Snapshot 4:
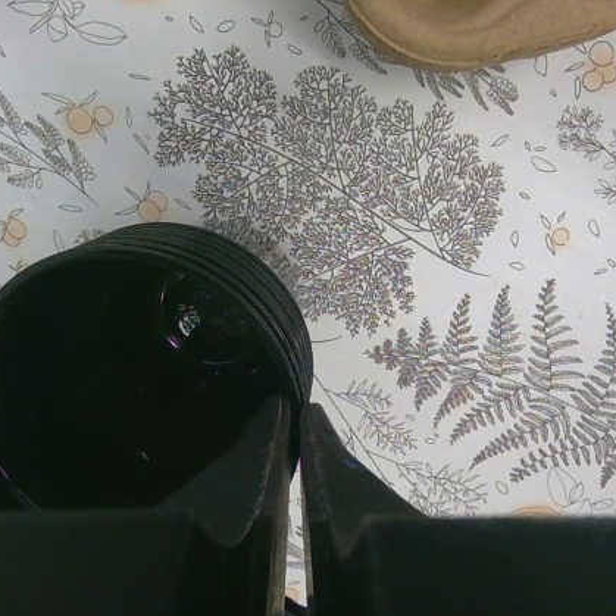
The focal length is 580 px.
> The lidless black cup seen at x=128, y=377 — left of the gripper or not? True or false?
true
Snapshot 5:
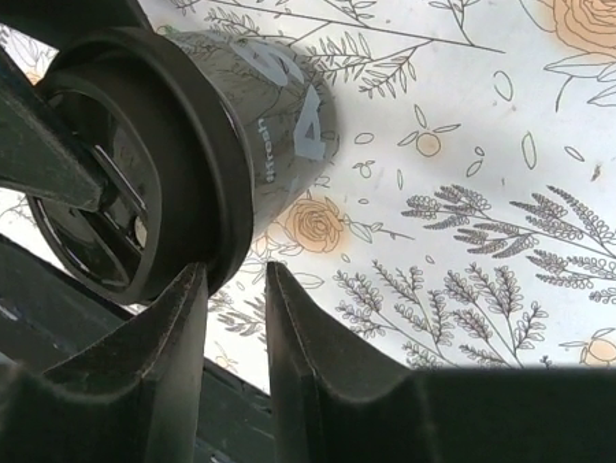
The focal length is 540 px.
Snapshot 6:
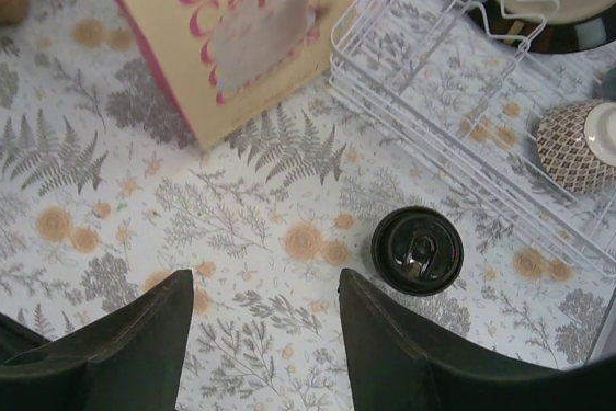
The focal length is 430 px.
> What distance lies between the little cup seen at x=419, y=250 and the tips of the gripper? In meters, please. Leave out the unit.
0.299
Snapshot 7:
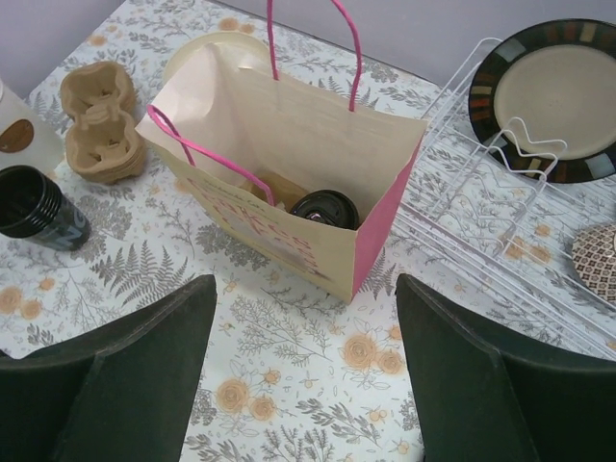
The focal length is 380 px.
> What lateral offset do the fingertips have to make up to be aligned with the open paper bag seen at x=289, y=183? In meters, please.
0.027 to the left
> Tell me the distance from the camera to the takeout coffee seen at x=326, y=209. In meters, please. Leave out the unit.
0.427
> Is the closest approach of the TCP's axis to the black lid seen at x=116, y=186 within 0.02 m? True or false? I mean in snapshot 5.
false
